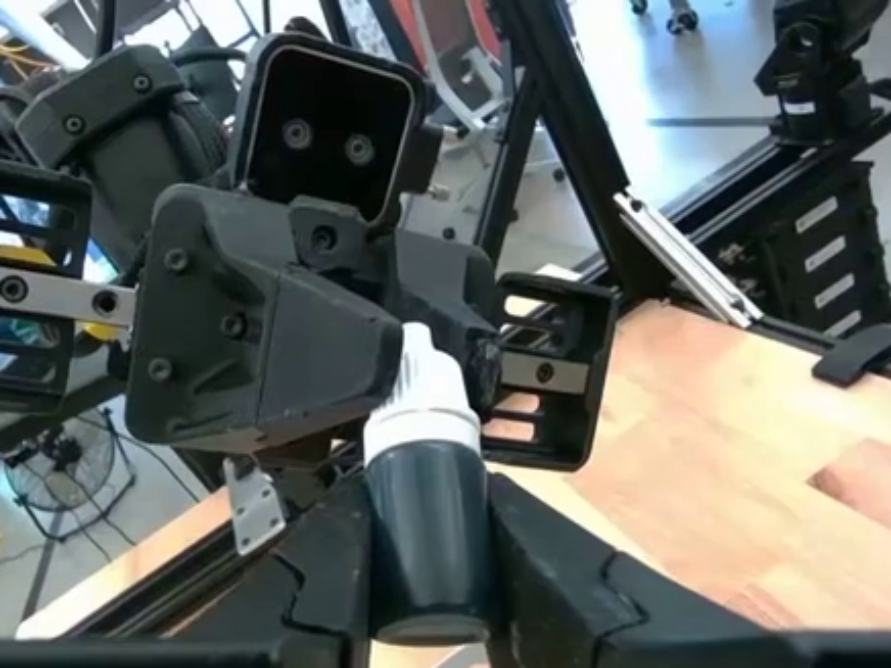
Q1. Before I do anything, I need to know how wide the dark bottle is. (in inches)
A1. 0.6in

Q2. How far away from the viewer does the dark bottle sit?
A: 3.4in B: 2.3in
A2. A

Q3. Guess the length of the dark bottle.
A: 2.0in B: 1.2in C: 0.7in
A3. A

